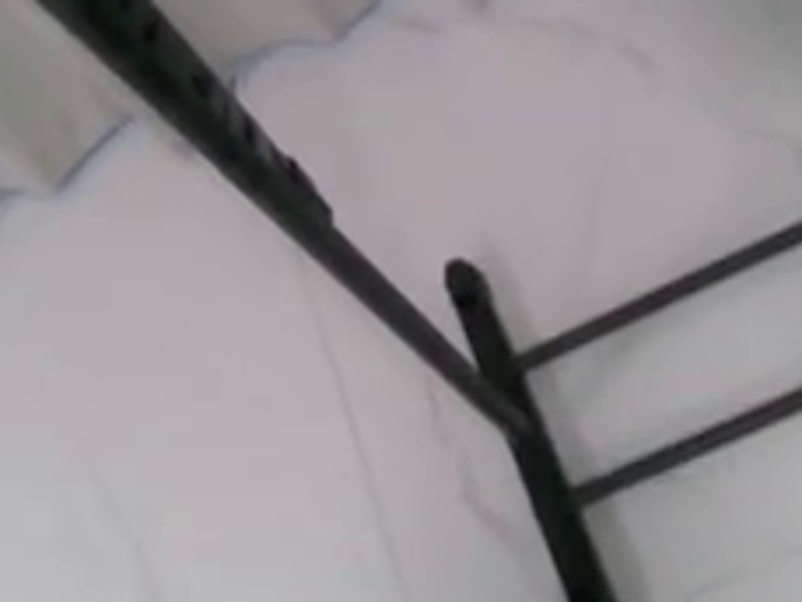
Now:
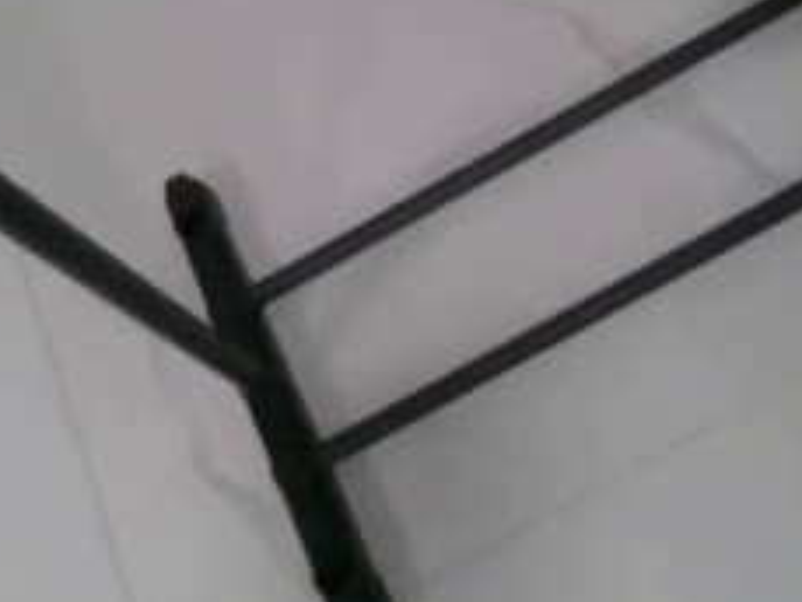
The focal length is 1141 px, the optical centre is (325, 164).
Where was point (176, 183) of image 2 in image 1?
[454, 266]
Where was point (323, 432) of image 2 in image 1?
[574, 479]
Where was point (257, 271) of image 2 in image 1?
[520, 343]
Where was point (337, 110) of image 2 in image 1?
[591, 212]
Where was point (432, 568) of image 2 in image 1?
[666, 598]
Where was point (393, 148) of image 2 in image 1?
[640, 248]
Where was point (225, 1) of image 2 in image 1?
[495, 114]
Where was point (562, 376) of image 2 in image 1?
[782, 449]
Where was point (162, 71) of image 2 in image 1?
[441, 170]
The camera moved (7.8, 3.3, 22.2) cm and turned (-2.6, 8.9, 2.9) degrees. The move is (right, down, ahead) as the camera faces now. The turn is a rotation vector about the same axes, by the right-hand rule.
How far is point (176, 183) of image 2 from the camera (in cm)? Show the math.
Same point in image 1: (454, 266)
Lens distortion: small
Without the rotation = (454, 266) rotated by (2.6, -8.9, -2.9) degrees = (280, 211)
Shift in x = 280 - 176 = 104 px
Pixels from centre = 280 - 325 = -45 px
Depth = (focal length · move right - pixels from centre · move ahead) / shift = (1141 · 7.8 - (-45) · 22.2) / 104 = (8899.8 - (-999)) / 104 = 9898.8 / 104 = 95.2 cm
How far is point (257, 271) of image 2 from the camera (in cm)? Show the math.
Same point in image 1: (520, 343)
Lens distortion: small
Without the rotation = (520, 343) rotated by (2.6, -8.9, -2.9) degrees = (348, 283)
Shift in x = 348 - 257 = 91 px
Pixels from centre = 348 - 325 = 23 px
Depth = (focal length · move right - pixels from centre · move ahead) / shift = (1141 · 7.8 - 23 · 22.2) / 91 = (8899.8 - 510.6) / 91 = 8389.2 / 91 = 92.2 cm
